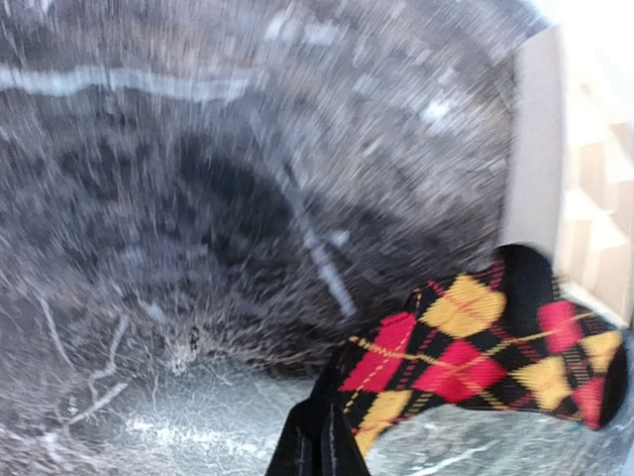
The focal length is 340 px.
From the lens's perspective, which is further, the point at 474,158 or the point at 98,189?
the point at 474,158

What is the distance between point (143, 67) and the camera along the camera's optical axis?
0.148 meters

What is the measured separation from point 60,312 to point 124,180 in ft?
0.235

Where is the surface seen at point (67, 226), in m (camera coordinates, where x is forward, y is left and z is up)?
(0.135, 0.115, 0.006)

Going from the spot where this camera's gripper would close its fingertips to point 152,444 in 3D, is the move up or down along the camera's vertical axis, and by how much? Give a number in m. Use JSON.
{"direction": "down", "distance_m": 0.054}

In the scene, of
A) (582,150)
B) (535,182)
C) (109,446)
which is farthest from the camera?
(582,150)

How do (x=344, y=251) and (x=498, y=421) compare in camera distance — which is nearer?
(x=344, y=251)

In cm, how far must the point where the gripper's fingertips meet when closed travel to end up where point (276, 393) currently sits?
8.0

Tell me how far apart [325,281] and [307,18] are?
0.158 metres

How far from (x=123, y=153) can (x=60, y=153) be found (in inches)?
1.36

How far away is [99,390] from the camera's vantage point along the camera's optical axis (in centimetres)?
13.4

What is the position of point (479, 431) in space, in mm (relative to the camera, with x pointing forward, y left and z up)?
(209, -131, -147)

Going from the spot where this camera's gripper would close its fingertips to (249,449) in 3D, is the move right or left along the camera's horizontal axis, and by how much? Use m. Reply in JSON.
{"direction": "left", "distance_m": 0.034}

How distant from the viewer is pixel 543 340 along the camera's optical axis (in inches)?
5.88

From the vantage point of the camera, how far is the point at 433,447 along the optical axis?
0.194 m

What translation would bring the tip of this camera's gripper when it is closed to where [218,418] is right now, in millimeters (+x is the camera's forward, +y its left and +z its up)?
(62, 48, -39)

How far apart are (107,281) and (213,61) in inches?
4.88

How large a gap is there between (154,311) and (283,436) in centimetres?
10.2

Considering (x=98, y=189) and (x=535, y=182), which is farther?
(x=535, y=182)

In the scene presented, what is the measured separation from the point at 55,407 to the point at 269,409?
11.4 centimetres

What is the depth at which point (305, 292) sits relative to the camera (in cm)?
17.1

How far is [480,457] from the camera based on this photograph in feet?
0.688

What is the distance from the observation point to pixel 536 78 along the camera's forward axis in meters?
0.220

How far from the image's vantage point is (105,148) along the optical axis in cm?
14.2

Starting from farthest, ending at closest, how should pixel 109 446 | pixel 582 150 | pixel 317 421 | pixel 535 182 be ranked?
pixel 582 150 → pixel 535 182 → pixel 109 446 → pixel 317 421

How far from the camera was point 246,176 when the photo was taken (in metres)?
0.164

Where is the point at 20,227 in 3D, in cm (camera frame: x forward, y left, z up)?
(12.6, 14.2, 0.6)
